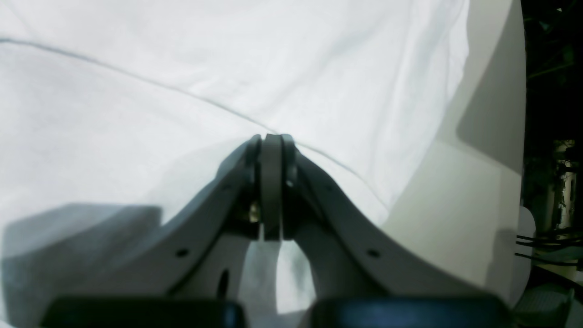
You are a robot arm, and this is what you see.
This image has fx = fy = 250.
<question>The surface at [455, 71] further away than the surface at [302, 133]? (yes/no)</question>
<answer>yes</answer>
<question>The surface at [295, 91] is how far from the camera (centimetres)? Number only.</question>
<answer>14.7</answer>
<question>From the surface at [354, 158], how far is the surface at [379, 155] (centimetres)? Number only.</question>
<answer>2.7</answer>
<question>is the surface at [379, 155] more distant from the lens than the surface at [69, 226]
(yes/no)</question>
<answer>yes</answer>
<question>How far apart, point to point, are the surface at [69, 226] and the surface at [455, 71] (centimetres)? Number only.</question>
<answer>31.3</answer>
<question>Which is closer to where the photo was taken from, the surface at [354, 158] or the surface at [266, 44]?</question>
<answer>surface at [266, 44]</answer>
